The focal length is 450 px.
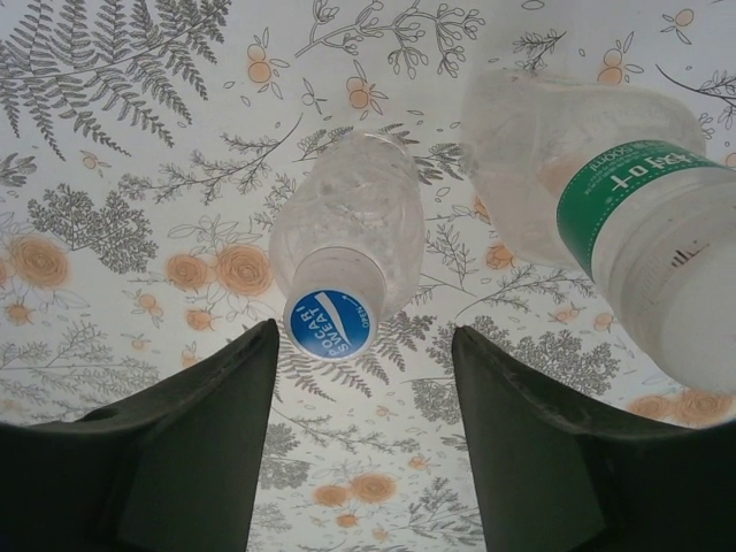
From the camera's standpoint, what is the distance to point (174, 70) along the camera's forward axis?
0.256m

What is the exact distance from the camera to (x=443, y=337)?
333 millimetres

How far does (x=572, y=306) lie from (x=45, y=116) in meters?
0.361

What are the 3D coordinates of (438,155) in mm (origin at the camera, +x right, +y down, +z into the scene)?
(41, -71, 272)

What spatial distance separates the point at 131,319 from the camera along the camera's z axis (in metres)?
0.337

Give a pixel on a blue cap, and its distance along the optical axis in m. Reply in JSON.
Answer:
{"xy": [331, 323], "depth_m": 0.136}

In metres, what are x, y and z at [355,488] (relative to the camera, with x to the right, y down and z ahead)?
(-0.013, 0.197, 0.414)

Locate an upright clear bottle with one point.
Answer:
(351, 219)

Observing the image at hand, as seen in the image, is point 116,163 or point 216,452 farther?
point 116,163

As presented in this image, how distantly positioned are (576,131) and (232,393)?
0.401 feet

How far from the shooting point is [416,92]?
256mm

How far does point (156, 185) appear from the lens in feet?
0.945

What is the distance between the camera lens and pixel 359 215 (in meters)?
0.158

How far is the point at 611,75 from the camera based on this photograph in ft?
0.812

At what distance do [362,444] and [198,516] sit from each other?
323 mm

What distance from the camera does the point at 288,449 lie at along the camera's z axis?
393mm

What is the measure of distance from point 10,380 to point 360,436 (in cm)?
29.4

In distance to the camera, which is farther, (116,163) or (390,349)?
(390,349)

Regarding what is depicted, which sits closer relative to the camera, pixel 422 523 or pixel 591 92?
pixel 591 92
